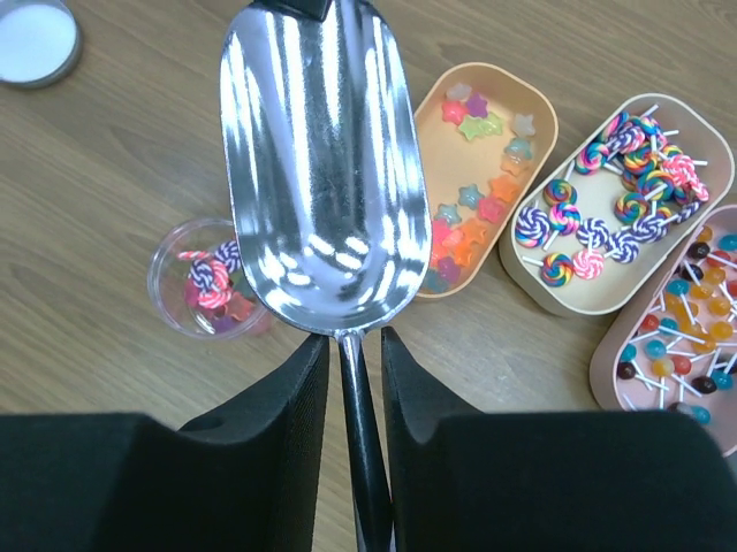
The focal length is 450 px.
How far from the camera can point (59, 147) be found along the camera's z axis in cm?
37.1

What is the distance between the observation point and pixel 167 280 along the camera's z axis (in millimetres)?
353

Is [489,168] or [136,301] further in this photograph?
[489,168]

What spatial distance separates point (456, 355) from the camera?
350mm

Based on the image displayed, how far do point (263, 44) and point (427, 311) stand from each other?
0.249m

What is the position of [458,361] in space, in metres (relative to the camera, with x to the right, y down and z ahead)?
(0.067, 0.064, 0.349)

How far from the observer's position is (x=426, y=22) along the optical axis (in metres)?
0.402

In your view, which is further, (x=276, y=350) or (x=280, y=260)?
(x=276, y=350)

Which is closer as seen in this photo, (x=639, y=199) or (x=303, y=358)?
(x=303, y=358)

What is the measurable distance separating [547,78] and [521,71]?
2.4 centimetres

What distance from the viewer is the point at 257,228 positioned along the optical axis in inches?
5.56

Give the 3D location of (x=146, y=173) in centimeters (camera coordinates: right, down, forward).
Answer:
(-18.5, -8.7, 36.9)

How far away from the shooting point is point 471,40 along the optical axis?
1.311 feet

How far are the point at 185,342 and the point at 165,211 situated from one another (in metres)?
0.108

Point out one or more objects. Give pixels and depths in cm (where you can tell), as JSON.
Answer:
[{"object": "clear cup", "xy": [157, 277]}, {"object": "orange tray", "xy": [542, 114], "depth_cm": 35.1}]

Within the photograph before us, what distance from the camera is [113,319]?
0.347 metres

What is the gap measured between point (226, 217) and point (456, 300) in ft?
0.643

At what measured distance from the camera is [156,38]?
1.285 feet
